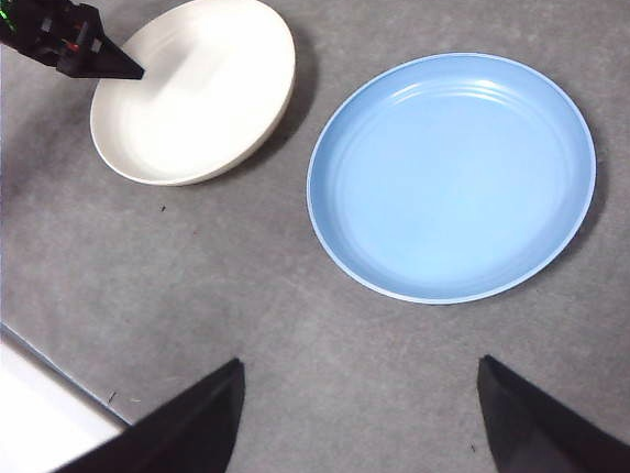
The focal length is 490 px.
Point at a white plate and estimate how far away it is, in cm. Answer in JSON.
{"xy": [216, 55], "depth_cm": 47.6}
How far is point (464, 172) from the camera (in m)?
0.37
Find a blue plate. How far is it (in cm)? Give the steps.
Pixel: (453, 171)
Edges: (308, 178), (595, 178)
Apparent span = 595 − 308 = 287 px
True span ≈ 19.8 cm
Distance from the camera = focal length × true span / apparent span = 490 × 19.8 / 287 = 33.8 cm
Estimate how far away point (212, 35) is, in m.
0.48
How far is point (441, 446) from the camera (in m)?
0.31
